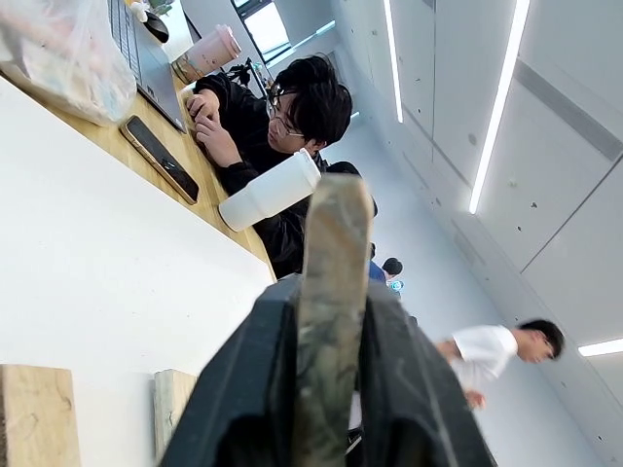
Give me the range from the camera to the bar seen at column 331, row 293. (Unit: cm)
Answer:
6.4 centimetres
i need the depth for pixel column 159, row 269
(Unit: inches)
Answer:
13.1 inches
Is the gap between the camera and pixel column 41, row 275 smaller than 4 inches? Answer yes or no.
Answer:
no
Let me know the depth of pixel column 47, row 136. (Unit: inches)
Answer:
10.8 inches
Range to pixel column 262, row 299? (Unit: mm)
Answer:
76 millimetres
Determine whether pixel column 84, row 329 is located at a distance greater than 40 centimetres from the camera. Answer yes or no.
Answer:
no
